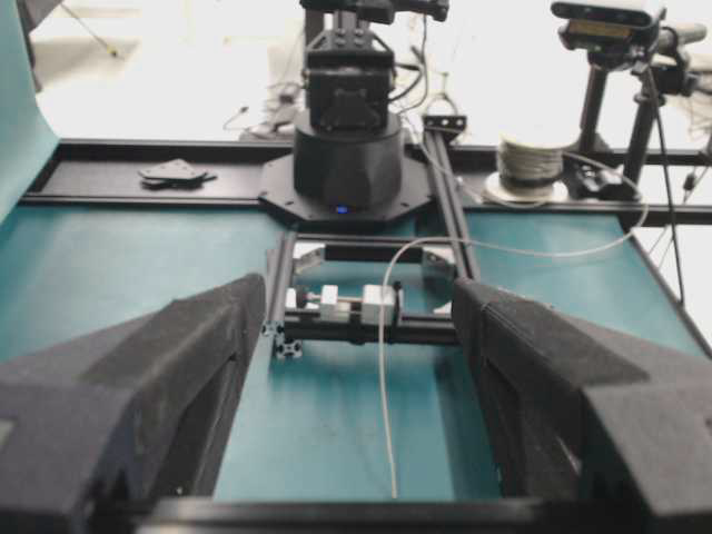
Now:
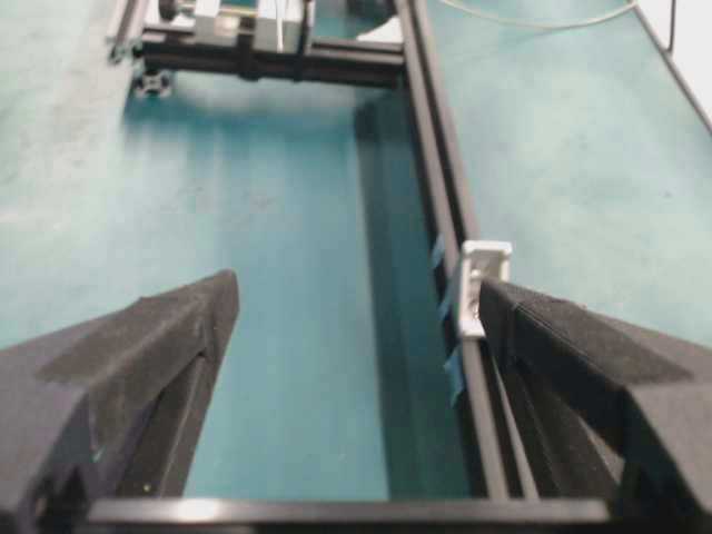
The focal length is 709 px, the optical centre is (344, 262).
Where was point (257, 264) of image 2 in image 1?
[369, 480]
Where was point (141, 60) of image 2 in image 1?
[282, 333]
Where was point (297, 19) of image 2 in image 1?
[391, 303]
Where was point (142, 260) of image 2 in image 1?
[289, 478]
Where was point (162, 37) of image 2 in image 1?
[298, 318]
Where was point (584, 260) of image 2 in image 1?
hidden
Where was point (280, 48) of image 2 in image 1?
[381, 322]
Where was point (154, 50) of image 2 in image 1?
[291, 327]
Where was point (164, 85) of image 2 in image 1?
[296, 349]
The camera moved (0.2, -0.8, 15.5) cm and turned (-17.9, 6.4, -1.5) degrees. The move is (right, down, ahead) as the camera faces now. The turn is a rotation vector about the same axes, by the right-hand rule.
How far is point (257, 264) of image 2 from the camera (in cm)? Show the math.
Same point in image 1: (369, 480)
Lens distortion: small
With the camera's turn undone = (369, 480) rotated by (17.9, -6.4, 1.5) degrees = (287, 252)
Disparity in x = 287 - 257 = 30 px
Pixels from centre = 287 - 344 = -57 px
Depth = (focal length * move right - pixels from centre * move ahead) / disparity = (709 * 0.2 - (-57) * 15.5) / 30 = (141.8 - (-883.5)) / 30 = 1025.3 / 30 = 34.2 cm
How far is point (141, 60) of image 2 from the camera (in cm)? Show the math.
Same point in image 1: (282, 333)
Lens distortion: small
With the camera's turn undone = (282, 333) rotated by (17.9, -6.4, 1.5) degrees = (200, 105)
Disparity in x = 200 - 141 = 59 px
Pixels from centre = 200 - 344 = -144 px
Depth = (focal length * move right - pixels from centre * move ahead) / disparity = (709 * 0.2 - (-144) * 15.5) / 59 = (141.8 - (-2232)) / 59 = 2373.8 / 59 = 40.2 cm
